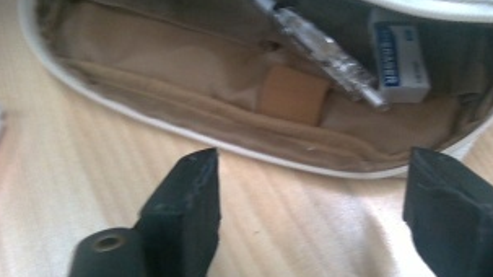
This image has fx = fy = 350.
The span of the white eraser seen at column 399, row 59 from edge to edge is 1.8 cm.
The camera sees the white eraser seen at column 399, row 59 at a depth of 13.7 cm.
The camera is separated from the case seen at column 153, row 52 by 16.3 cm.
